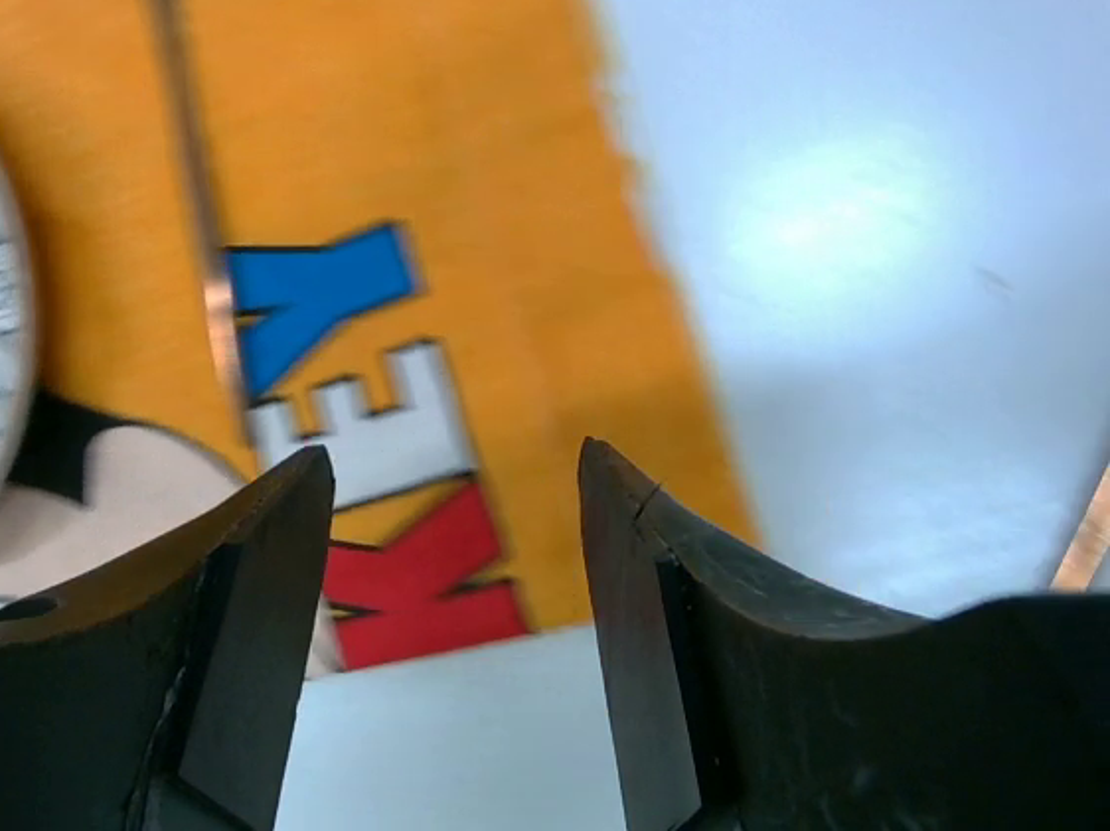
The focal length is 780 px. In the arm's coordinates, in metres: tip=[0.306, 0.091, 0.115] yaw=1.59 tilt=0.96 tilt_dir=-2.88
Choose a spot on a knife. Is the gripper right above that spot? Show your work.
Knife: pixel (182, 141)
Going straight down, the gripper lands at: (561, 438)
Gap right in the image ≈ -0.129 m
Gap up in the image ≈ 0.101 m
Image right, in the arm's axes = (cos(yaw), sin(yaw)) = (cos(1.59), sin(1.59)) = (-0.019, 1.000)
Image up, in the arm's axes = (-sin(yaw), cos(yaw)) = (-1.000, -0.019)
Move = gap right * image right + gap up * image up = -0.129 * (-0.019, 1.000) + 0.101 * (-1.000, -0.019) = (-0.099, -0.131) m
Goal = tip + move = (0.306, 0.091) + (-0.099, -0.131) = (0.207, -0.040) m
Length of the move = sqrt((-0.099)^2 + (-0.131)^2) = 0.164 m
Lined up (within 0.02 m)? 0.164 >= 0.02, so no
